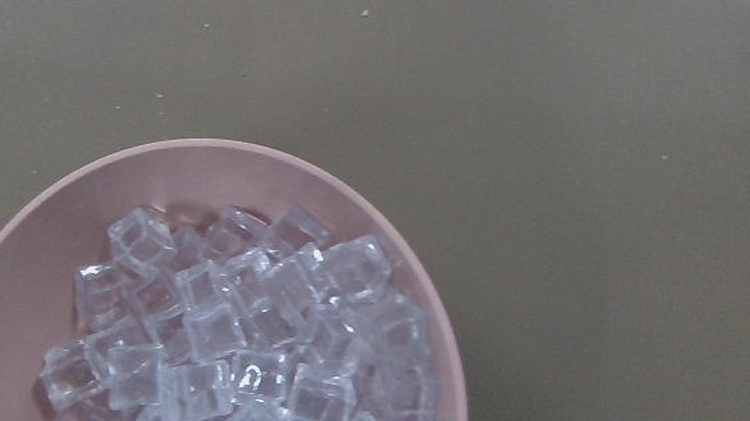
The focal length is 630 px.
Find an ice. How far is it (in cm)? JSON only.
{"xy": [69, 379], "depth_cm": 27.5}
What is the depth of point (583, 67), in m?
0.344
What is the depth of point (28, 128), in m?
0.359
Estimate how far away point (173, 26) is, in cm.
36.6
